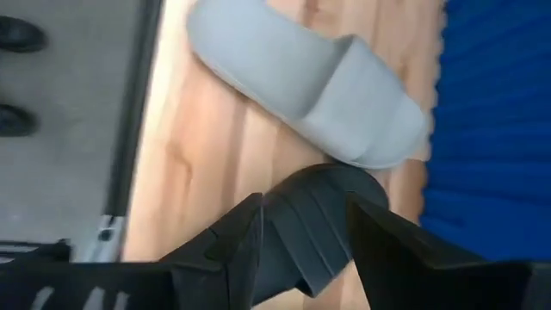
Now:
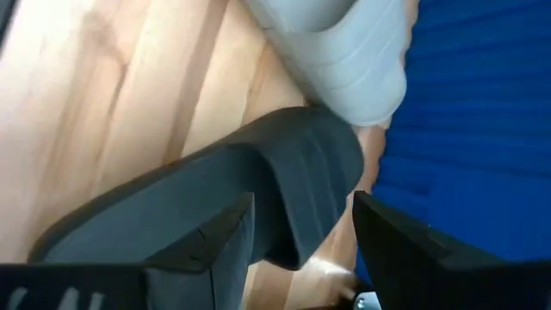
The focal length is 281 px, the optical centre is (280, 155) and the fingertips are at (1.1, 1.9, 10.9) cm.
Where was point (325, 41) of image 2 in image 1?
[308, 123]
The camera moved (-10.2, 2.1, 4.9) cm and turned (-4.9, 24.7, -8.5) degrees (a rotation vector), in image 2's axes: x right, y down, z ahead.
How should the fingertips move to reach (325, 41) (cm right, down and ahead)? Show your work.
In image 1: (308, 123)
Lens distortion: small
With the camera's turn undone = (308, 123) rotated by (4.9, -24.7, 8.5) degrees = (190, 91)
Parallax in x = 190 − 325 = -135 px
Pixels from centre = 190 − 280 = -90 px
Depth = (focal length × move right − pixels from centre × move ahead) ÷ parallax = (281 × (-10.2) − (-90) × 4.9) ÷ (-135) = (-2866.2 − (-441)) ÷ (-135) = -2425.2 ÷ (-135) = 18.0 cm
Right of the camera = (x − centre x) × depth ÷ focal length = (325 − 280) × 18.0 ÷ 281 = 2.9 cm
Down from the camera = (y − centre y) × depth ÷ focal length = (41 − 155) × 18.0 ÷ 281 = -7.3 cm
Offset = (right, down, depth) − fingertips = (2.9, -7.3, 18.0) − (1.1, 1.9, 10.9) = (1.8, -9.2, 7.1) cm
Between the fingers? no
